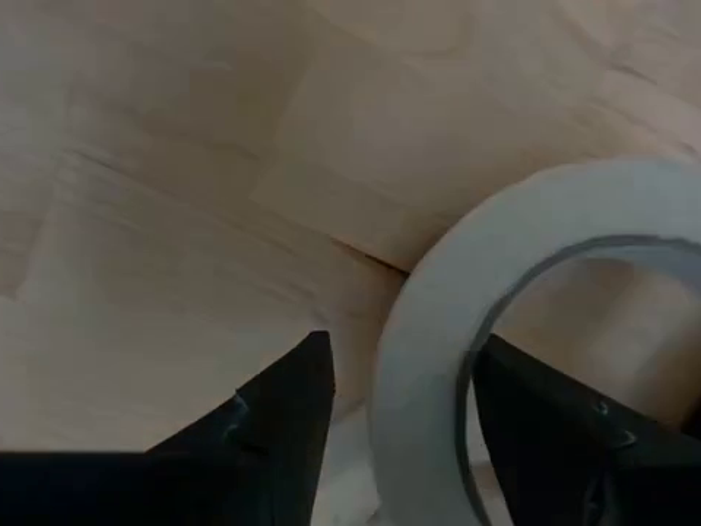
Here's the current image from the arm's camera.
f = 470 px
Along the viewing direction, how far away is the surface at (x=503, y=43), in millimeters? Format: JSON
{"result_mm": 107}
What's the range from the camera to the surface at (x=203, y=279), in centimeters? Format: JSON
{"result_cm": 11}
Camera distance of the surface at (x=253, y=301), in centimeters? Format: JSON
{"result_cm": 12}
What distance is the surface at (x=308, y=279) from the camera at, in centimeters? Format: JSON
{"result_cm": 12}
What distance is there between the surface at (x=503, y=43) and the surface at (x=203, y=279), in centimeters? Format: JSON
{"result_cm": 9}
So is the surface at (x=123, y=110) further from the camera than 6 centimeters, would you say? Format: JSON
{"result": true}
